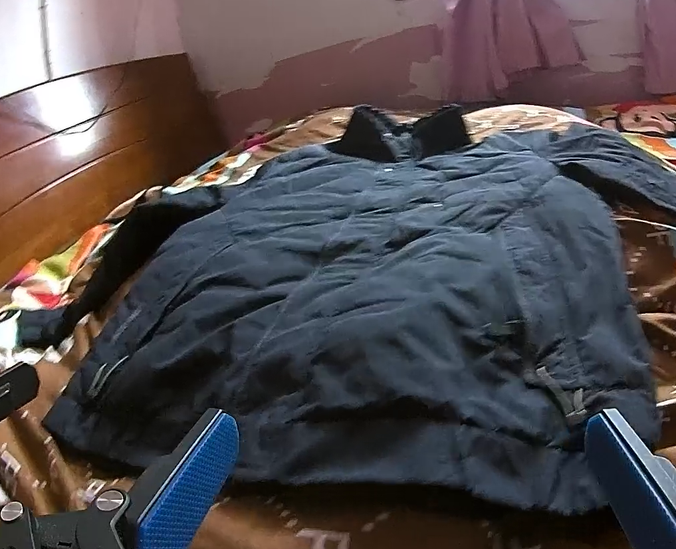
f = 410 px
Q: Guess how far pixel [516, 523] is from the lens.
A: About 143 mm.
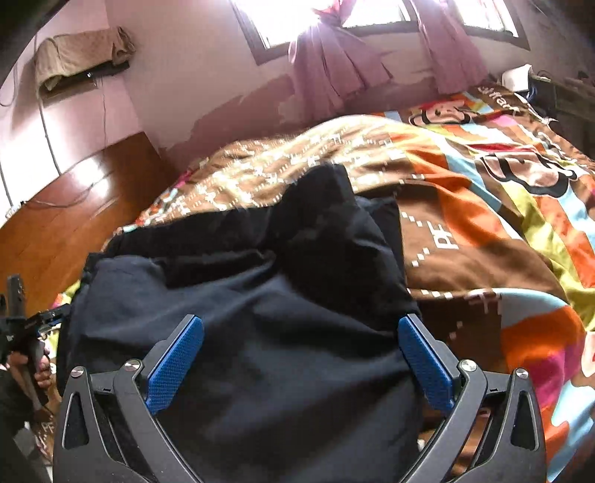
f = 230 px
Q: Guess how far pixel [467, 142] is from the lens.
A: About 420 mm.
